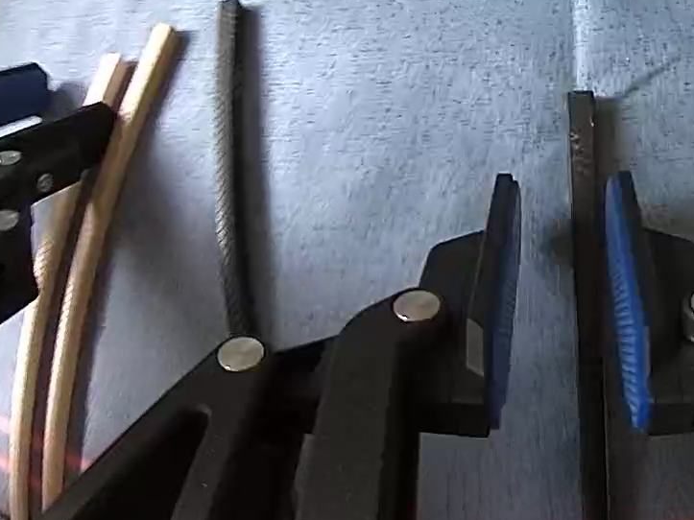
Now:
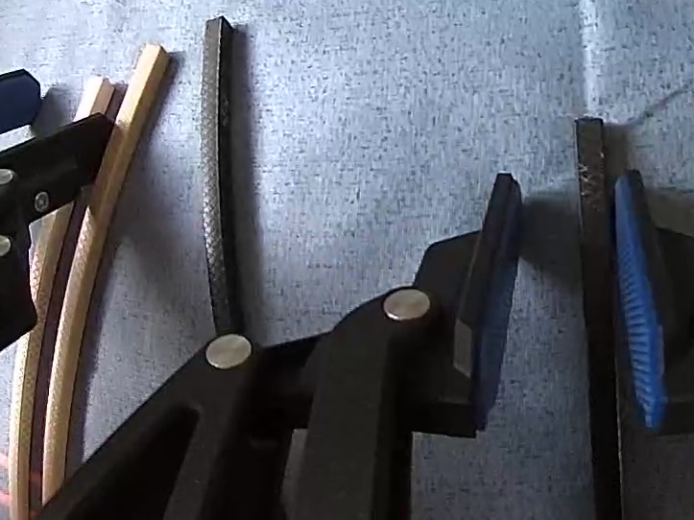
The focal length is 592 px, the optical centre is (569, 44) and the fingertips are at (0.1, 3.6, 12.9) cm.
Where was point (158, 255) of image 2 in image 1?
[167, 224]
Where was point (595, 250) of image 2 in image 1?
[586, 222]
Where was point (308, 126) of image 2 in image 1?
[316, 98]
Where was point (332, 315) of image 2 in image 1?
[335, 274]
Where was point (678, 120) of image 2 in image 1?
[661, 95]
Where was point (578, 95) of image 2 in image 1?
[568, 71]
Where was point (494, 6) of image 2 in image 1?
out of view
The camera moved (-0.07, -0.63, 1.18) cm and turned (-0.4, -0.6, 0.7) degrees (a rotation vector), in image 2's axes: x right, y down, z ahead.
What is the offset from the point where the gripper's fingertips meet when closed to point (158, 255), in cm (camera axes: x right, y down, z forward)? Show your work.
Same point in image 1: (167, 224)
Lens distortion: too large to triangulate
Estimated depth ≈ 12.0 cm
Right of the camera ≈ -10.7 cm
Down from the camera ≈ 5.5 cm
From the fingertips = (right, down, depth) - fingertips = (-10.7, 5.5, 12.0) - (0.1, 3.6, 12.9) = (-10.8, 1.9, -0.9) cm
Between the fingers? no
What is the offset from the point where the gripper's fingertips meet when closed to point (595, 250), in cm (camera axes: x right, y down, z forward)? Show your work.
Same point in image 1: (586, 222)
Lens distortion: too large to triangulate
Estimated depth ≈ 12.5 cm
Right of the camera ≈ 0.6 cm
Down from the camera ≈ 4.6 cm
From the fingertips = (right, down, depth) - fingertips = (0.6, 4.6, 12.5) - (0.1, 3.6, 12.9) = (0.5, 1.0, -0.4) cm
Between the fingers? yes
